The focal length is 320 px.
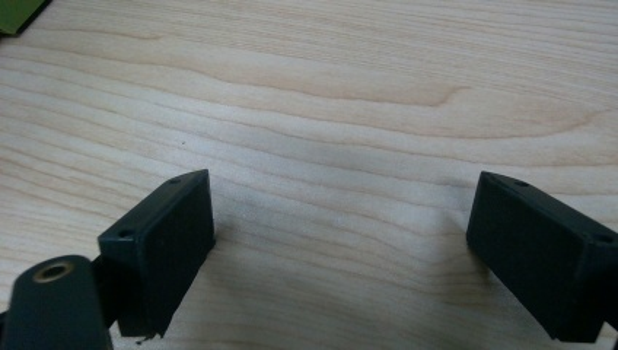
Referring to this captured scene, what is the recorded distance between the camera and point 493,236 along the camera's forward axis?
0.080 metres

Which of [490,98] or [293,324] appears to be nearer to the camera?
[293,324]

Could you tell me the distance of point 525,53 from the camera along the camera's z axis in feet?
0.449

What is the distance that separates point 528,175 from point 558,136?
0.023m

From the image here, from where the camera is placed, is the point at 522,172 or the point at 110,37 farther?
the point at 110,37

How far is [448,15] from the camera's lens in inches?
5.87

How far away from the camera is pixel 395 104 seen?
0.409 ft

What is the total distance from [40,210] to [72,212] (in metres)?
0.011

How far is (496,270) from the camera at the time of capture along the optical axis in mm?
79

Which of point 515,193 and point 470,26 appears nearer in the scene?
point 515,193

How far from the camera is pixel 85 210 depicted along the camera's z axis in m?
0.105

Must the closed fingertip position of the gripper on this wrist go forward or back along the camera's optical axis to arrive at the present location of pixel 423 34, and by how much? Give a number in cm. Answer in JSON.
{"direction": "forward", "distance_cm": 3.1}

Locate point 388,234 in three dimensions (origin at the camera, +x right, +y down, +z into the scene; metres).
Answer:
(0.025, 0.019, 0.101)

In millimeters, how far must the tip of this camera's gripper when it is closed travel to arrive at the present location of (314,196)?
9

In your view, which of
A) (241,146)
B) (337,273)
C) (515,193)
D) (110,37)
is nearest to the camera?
(515,193)

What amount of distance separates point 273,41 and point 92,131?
8.3 centimetres

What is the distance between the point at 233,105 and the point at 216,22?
0.170 ft

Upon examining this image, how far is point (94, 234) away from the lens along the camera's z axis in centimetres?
10.2

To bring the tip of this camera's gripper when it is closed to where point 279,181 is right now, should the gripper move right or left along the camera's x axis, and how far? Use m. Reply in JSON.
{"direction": "left", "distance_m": 0.019}

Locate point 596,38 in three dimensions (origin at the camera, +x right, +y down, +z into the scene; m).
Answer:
(0.128, -0.061, 0.140)

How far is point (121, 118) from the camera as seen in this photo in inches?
4.84

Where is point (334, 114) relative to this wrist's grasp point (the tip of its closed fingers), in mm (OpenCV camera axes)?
(1, -30, 10)

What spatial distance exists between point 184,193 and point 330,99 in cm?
7.3

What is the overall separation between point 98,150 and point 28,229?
33 mm

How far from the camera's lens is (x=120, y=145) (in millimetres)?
117

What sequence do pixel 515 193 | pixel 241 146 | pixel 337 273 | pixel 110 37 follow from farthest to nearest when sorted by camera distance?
pixel 110 37, pixel 241 146, pixel 337 273, pixel 515 193

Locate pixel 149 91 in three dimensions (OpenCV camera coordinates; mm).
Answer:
(-65, -34, 129)
